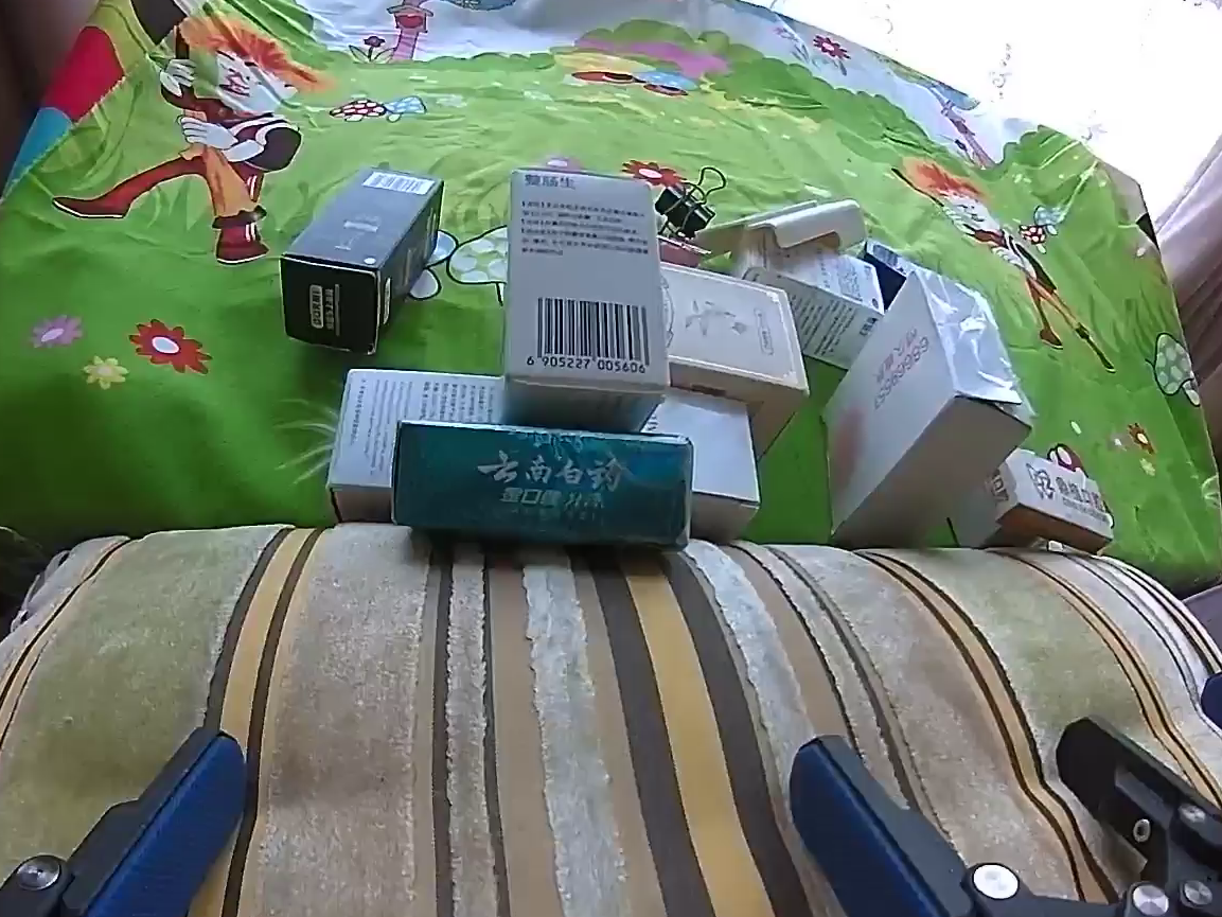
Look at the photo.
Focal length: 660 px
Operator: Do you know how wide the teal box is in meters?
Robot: I'd say 0.026 metres.
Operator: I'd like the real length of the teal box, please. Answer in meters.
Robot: 0.071 metres, roughly.
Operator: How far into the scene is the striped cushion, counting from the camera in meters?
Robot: It's about 0.103 metres away.
